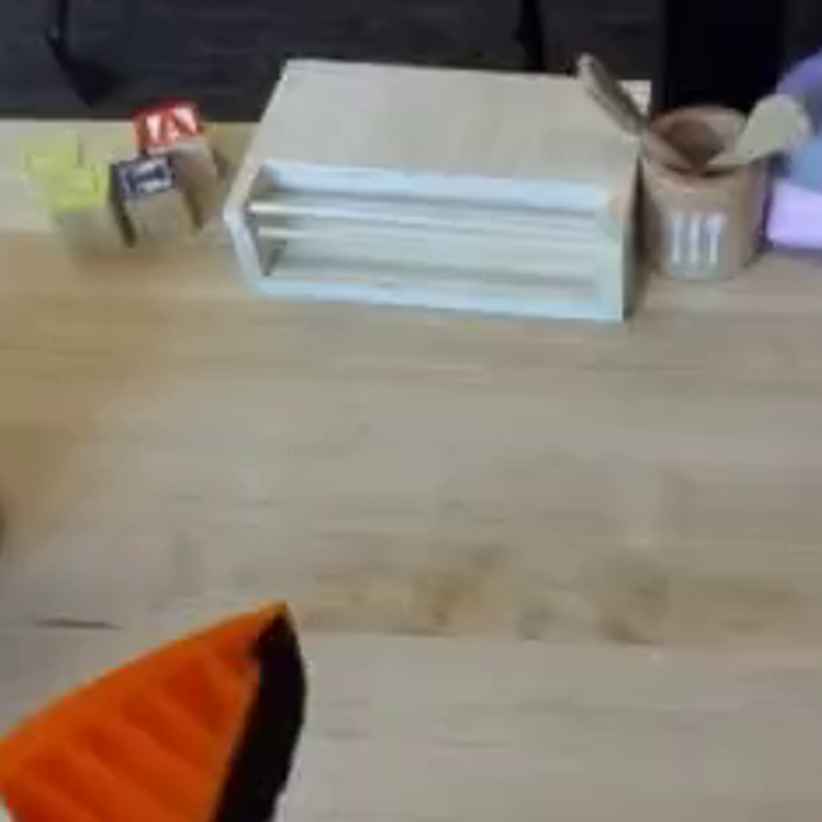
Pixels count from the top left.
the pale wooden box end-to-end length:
19.0 cm.
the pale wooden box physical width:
12.5 cm.
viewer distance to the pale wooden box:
61.1 cm.
